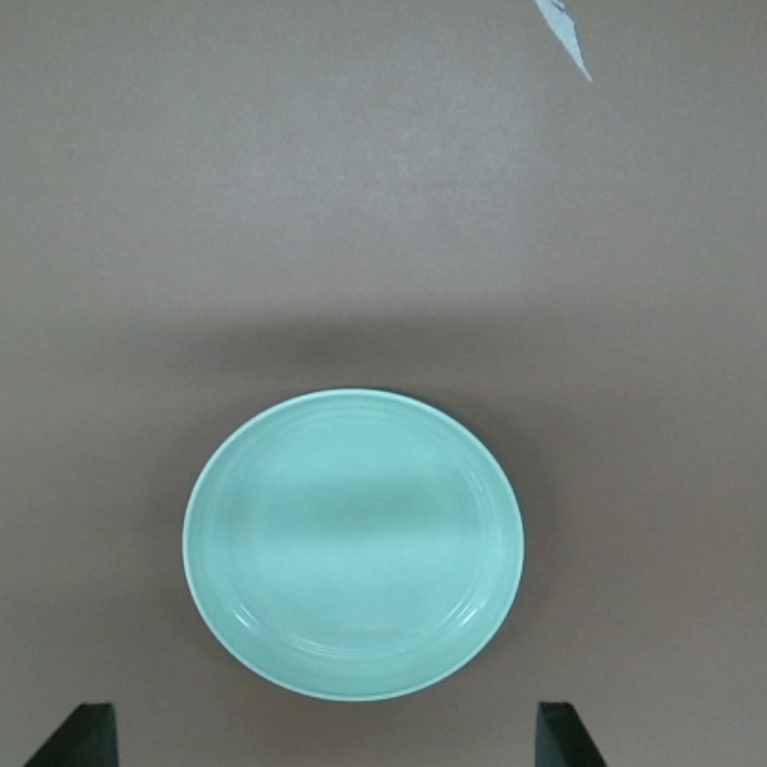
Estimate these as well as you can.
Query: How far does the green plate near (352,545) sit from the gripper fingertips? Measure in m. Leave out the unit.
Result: 0.272
